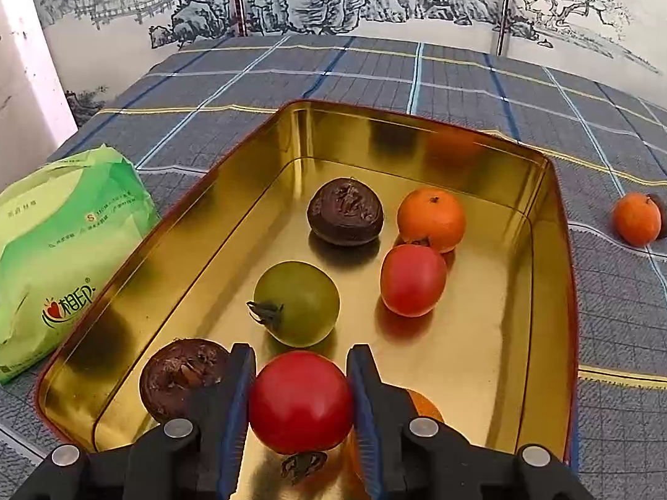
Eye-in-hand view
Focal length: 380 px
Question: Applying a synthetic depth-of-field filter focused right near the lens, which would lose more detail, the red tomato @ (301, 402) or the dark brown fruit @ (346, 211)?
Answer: the dark brown fruit

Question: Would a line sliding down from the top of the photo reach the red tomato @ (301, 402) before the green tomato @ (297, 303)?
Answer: no

